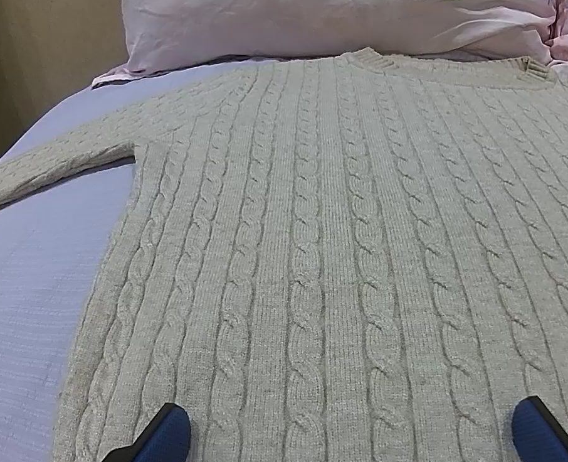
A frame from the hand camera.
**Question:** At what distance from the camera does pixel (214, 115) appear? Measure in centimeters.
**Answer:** About 26 centimeters.

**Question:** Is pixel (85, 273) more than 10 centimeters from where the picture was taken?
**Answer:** Yes.

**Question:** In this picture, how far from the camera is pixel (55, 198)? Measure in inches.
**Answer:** Its depth is about 9 inches.

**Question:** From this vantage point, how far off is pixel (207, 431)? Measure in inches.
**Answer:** It's 4 inches away.

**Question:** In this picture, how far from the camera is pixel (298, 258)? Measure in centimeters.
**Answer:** It's about 14 centimeters away.

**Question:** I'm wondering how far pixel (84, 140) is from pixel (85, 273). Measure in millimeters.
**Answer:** The distance is about 147 millimeters.

